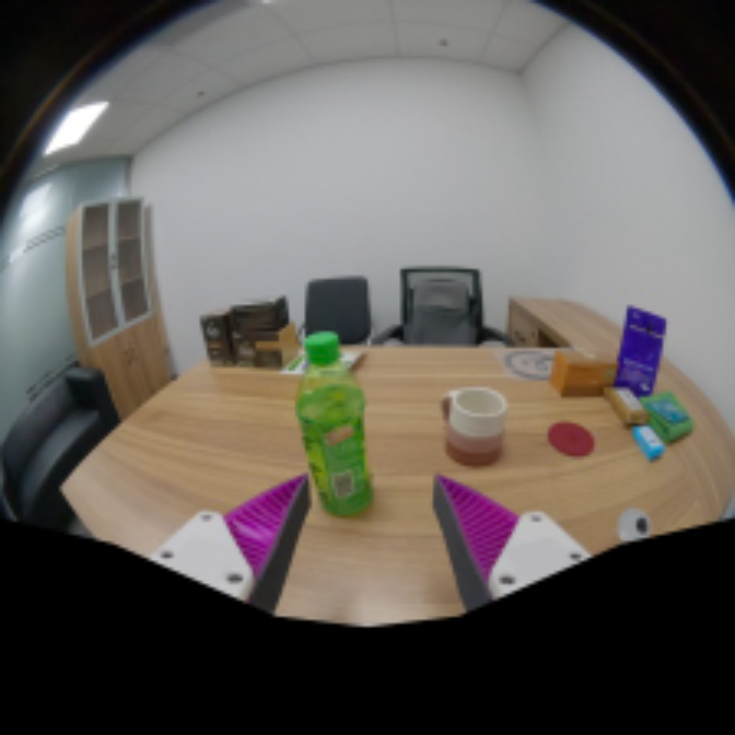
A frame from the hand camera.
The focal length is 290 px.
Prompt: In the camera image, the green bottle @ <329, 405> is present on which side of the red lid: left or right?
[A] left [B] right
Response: [A]

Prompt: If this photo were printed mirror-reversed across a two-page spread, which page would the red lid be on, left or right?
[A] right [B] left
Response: [B]

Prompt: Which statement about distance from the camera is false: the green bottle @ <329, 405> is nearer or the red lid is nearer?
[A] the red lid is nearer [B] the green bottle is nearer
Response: [A]

